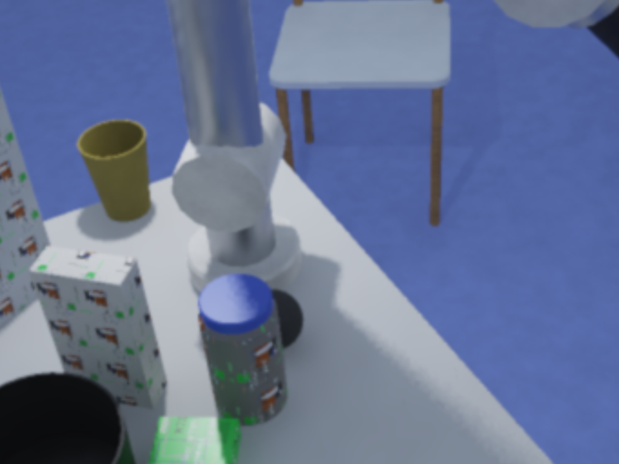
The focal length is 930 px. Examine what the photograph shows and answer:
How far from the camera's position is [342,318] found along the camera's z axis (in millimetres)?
1051

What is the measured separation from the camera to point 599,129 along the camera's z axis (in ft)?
9.130

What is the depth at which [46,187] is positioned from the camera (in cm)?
275.4

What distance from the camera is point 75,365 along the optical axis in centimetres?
95.5

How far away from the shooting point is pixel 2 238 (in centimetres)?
103.3

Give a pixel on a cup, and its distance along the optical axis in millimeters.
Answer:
[122, 171], 1147 millimeters

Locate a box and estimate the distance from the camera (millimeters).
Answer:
(100, 321), 895 millimeters

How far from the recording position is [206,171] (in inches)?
38.12
